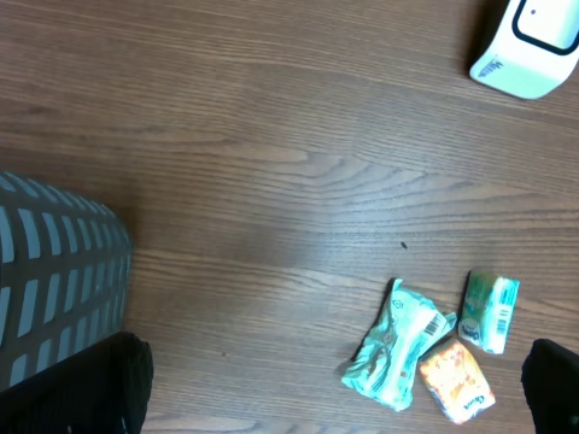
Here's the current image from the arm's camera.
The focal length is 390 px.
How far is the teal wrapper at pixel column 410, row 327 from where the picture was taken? 39.5 centimetres
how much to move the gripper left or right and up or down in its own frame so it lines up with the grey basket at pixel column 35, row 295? 14.6 centimetres to the left, 4.6 centimetres down
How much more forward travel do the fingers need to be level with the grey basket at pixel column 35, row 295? 8.3 centimetres
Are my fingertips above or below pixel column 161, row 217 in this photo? below
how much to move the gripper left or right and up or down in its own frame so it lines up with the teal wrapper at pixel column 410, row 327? 7.7 centimetres to the right, 20.1 centimetres down
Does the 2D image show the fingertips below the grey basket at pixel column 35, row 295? yes
